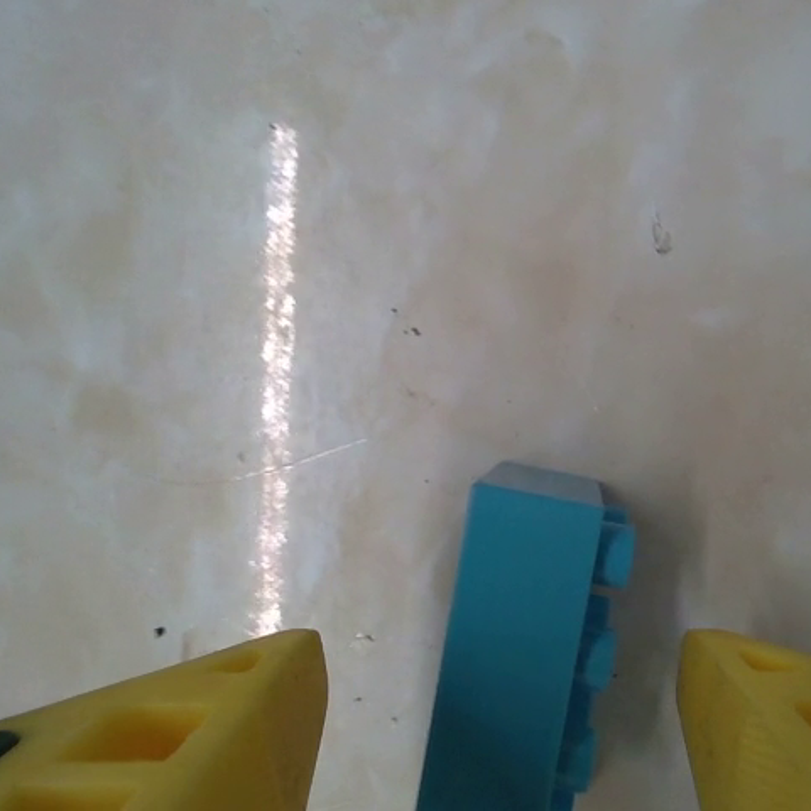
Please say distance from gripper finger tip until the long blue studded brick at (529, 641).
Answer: 0.5 cm
